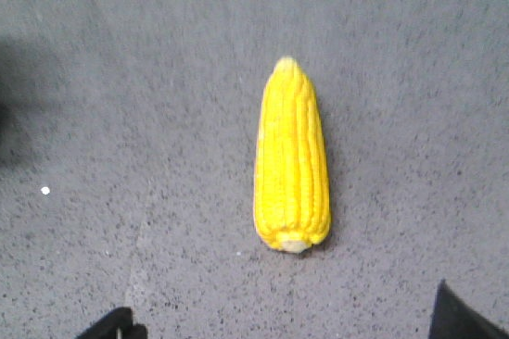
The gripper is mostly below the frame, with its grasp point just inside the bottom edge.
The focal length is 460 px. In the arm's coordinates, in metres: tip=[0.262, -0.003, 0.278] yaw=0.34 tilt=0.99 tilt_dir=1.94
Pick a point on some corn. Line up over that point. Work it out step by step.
Corn: at (292, 208)
Where the gripper would land: below the picture
Offset right in the picture ≈ 0.000 m
Offset up in the picture ≈ 0.126 m
Picture right, in the arm's axes = (cos(yaw), sin(yaw)) = (cos(0.34), sin(0.34)) = (0.943, 0.333)
Picture up, in the arm's axes = (-sin(yaw), cos(yaw)) = (-0.333, 0.943)
Move = offset right × picture right + offset up × picture up = 0.000 × (0.943, 0.333) + 0.126 × (-0.333, 0.943) = (-0.042, 0.119) m
New position = tip + move = (0.262, -0.003) + (-0.042, 0.119) = (0.220, 0.116) m
Length of the move = √((-0.042)² + 0.119²) = 0.126 m
Already lined up (within 0.02 m)? 0.126 ≥ 0.02, so no
